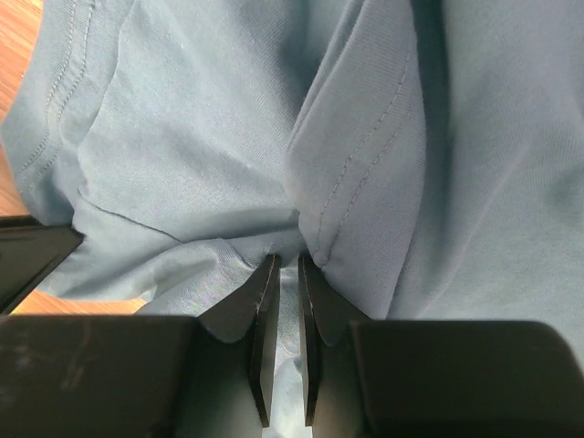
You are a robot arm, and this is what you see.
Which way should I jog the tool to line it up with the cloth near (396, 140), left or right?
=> Right.
